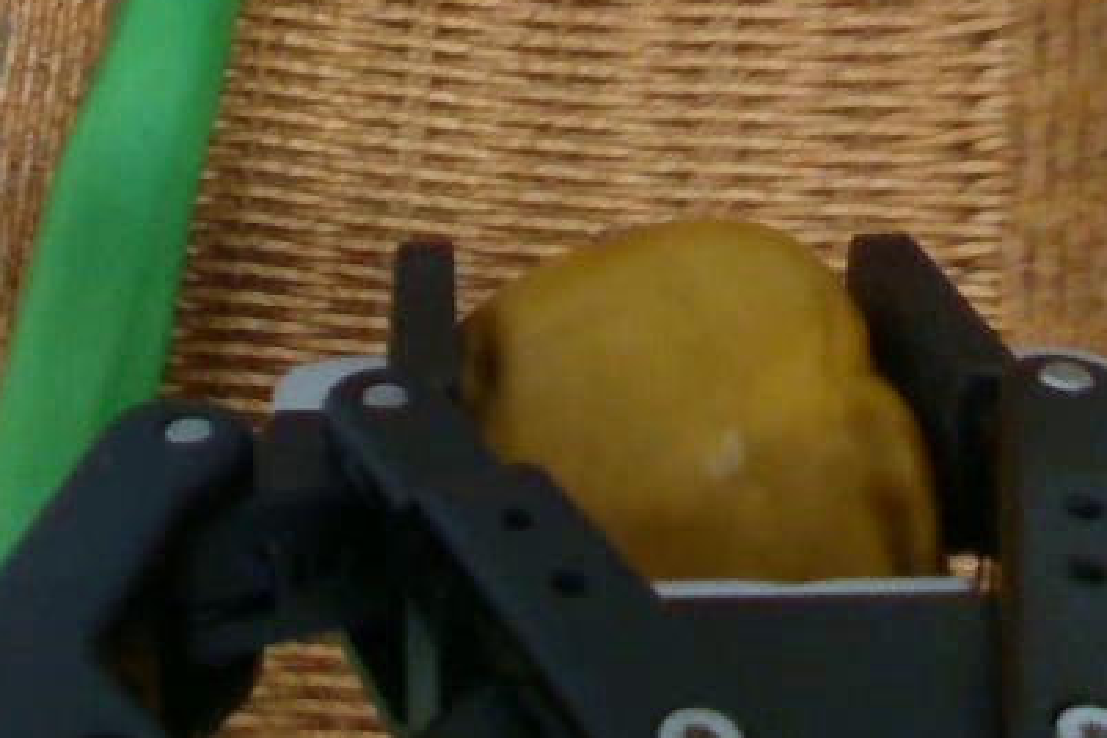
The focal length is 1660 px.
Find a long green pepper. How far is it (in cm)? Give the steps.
Position in the image: (89, 348)
Endpoints: (60, 167), (191, 208)
Span in the image = √((191 − 60)² + (208 − 167)²) = 137 px
True span ≈ 2.5 cm
Distance from the camera = focal length × true span ÷ span in the image = 1660 × 2.5 ÷ 137 = 30.3 cm
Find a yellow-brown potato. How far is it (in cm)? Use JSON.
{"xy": [676, 367], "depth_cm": 16.5}
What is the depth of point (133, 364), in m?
0.30
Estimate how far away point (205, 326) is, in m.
0.33
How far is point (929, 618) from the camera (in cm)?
11.5
